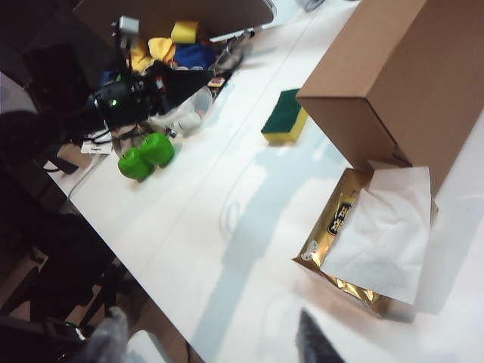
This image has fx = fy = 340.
Q: how far are the fingertips from the brown cardboard box at (x=394, y=92) in cm? A rough figure will do. Write numbers in words. -> Twenty-eight centimetres.
how far sideways is the tissue pack at (x=313, y=252) from the tool tip
Give it in cm. A rough figure will do. Write numbers in words. -> Right by eight centimetres.
How far in front of the tool tip does the tissue pack at (x=313, y=252) sit along the tool axis, ignoring sideways offset in cm? A rough figure will do. Write numbers in words. -> Twenty-two centimetres.
